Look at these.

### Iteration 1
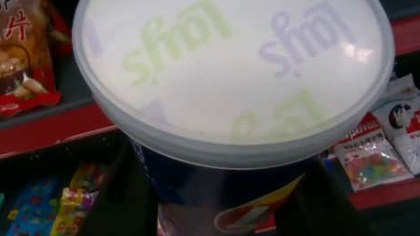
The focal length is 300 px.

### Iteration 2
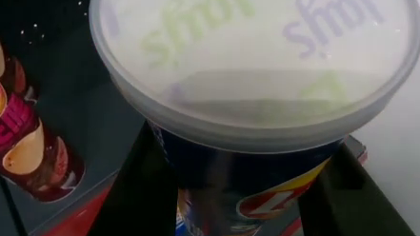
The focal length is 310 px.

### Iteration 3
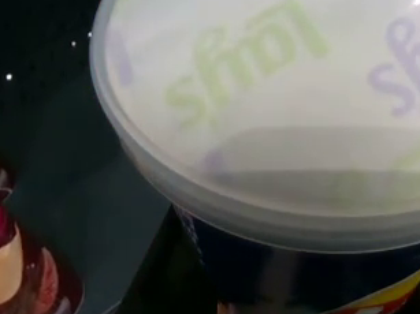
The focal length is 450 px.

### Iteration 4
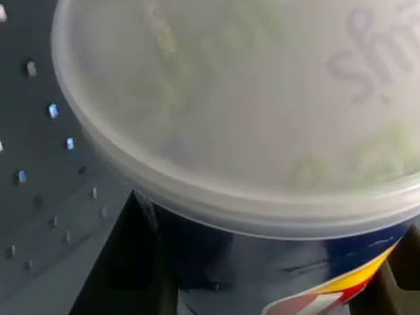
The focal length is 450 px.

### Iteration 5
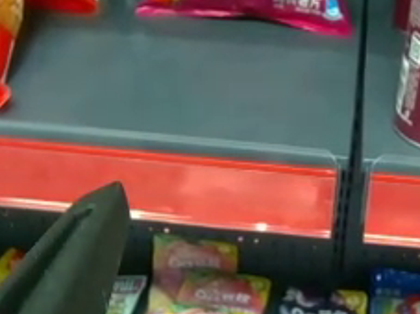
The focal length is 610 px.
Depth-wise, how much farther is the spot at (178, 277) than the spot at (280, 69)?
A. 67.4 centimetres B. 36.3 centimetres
B
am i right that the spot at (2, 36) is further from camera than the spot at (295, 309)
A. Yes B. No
B
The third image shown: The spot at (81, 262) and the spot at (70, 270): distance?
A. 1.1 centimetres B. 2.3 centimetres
B
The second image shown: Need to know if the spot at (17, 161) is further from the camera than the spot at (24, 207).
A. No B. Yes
A
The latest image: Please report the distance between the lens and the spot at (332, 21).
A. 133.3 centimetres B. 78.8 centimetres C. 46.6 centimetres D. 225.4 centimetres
C
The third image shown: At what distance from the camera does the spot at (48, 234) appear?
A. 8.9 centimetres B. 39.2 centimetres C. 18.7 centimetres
B
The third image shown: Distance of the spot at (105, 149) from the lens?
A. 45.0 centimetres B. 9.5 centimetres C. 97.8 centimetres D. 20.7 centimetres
A
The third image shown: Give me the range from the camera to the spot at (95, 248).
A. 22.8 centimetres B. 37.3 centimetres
B
